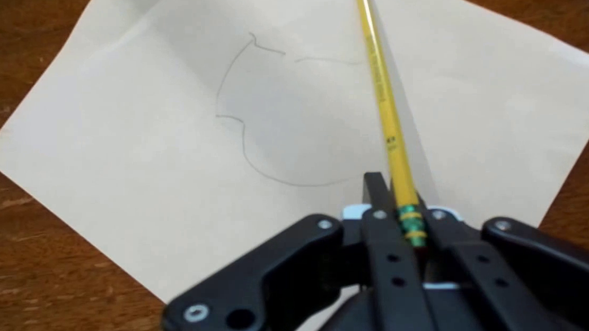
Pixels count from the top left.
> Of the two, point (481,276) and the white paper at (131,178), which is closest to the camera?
point (481,276)
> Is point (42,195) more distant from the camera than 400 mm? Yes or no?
no
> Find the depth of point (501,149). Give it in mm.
roughly 183 mm
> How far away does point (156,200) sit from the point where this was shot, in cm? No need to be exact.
roughly 21 cm
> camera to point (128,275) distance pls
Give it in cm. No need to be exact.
roughly 21 cm
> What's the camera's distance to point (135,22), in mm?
roughly 243 mm
